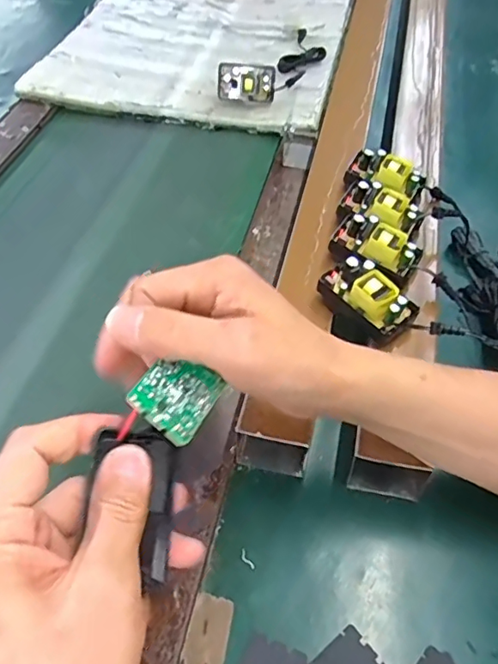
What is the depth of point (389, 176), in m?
0.471
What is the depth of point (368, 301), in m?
0.379
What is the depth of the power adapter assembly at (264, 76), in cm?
71.9
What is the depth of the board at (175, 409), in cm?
26.4
